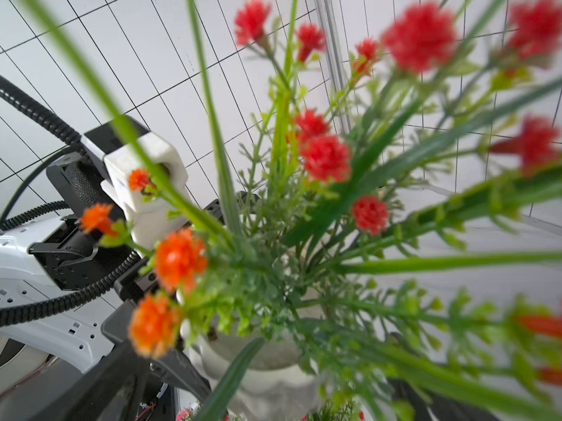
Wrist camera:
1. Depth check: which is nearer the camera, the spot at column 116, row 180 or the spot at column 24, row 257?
the spot at column 116, row 180
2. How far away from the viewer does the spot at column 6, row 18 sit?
approx. 40.6 cm
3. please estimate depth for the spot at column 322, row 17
approx. 65.0 cm
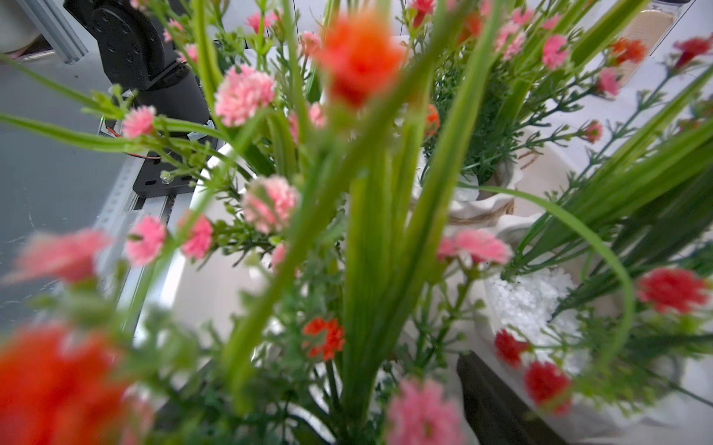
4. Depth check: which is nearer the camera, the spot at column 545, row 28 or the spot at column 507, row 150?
the spot at column 545, row 28
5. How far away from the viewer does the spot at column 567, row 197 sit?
approx. 10.6 cm
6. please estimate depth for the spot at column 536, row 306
approx. 12.7 cm
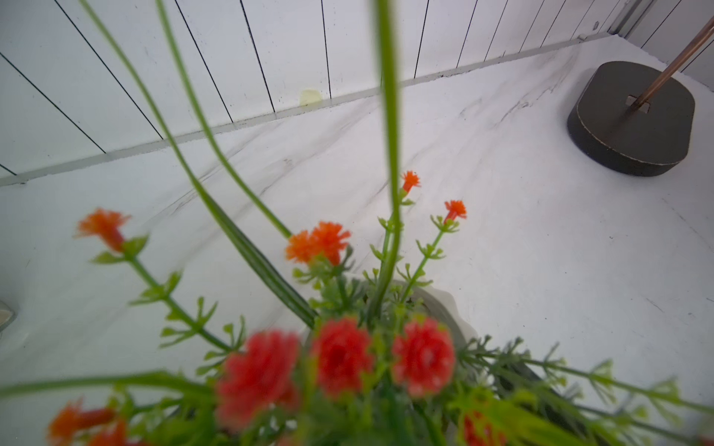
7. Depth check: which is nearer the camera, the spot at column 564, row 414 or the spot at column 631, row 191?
the spot at column 564, row 414
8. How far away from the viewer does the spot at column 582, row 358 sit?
approx. 17.9 cm
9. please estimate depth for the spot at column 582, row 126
approx. 28.2 cm
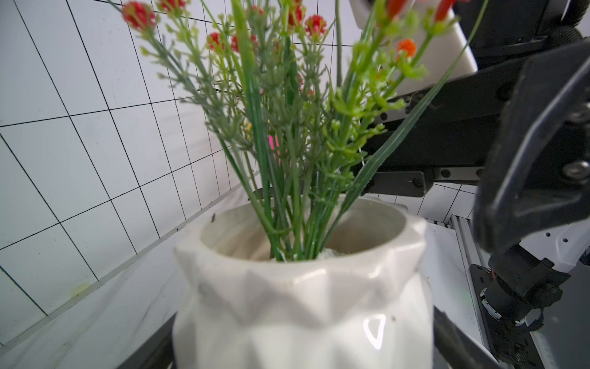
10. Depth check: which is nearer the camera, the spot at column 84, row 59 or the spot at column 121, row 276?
the spot at column 84, row 59
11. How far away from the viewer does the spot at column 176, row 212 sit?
approx. 57.6 cm
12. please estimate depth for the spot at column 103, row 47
approx. 36.5 cm
